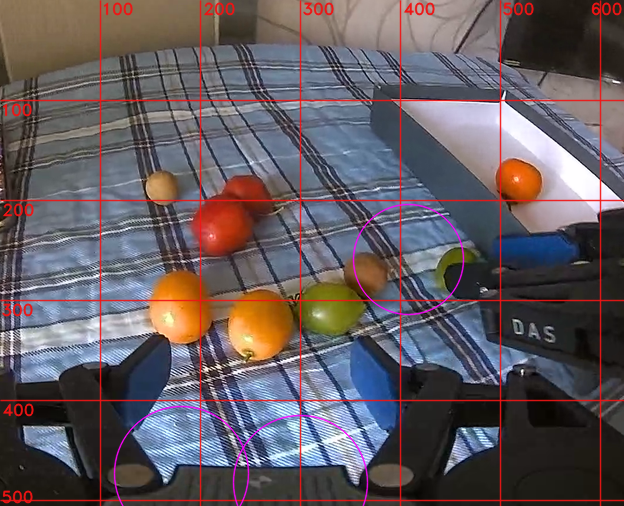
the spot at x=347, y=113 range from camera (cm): 41.2
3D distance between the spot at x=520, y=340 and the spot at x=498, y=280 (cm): 3.4
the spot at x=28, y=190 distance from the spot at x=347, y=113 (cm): 29.4
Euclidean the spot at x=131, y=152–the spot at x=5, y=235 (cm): 12.3
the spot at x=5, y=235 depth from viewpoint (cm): 24.1
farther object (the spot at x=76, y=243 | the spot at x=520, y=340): spot at x=76, y=243
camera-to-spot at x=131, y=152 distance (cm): 32.3
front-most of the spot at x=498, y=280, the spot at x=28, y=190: spot at x=498, y=280
